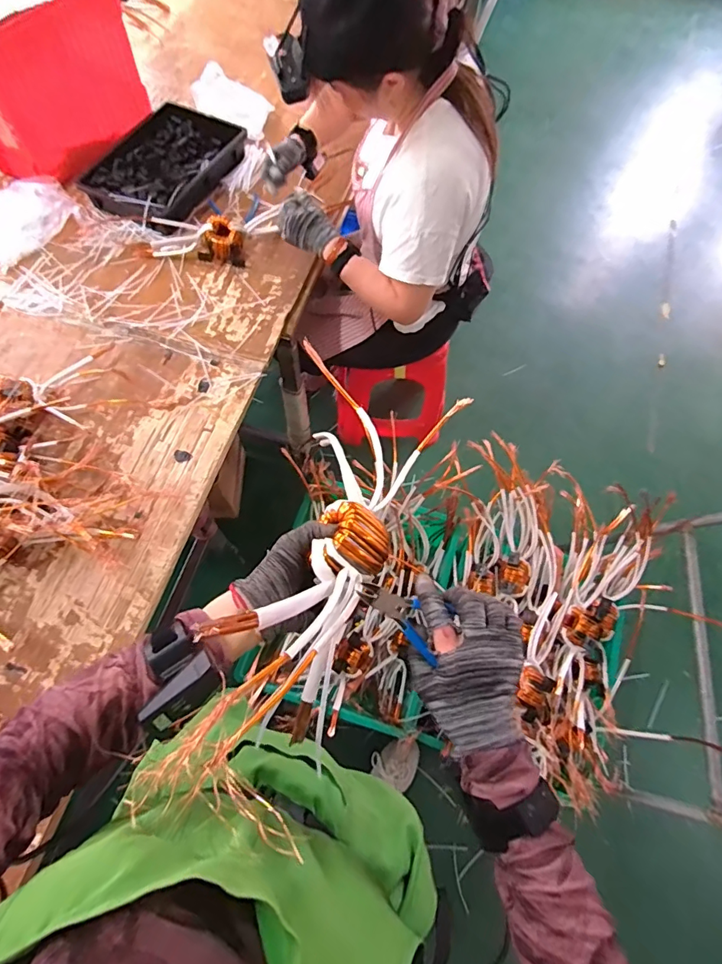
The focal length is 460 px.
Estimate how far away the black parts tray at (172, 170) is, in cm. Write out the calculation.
Edge pixels: (113, 215), (219, 119)
Physical span ≈ 35.1 cm
Span in the image = √((219 - 113)² + (215 - 119)²) = 143 px
Depth = focal length × physical span / span in the image = 460 × 35.1 / 143 = 112.9 cm
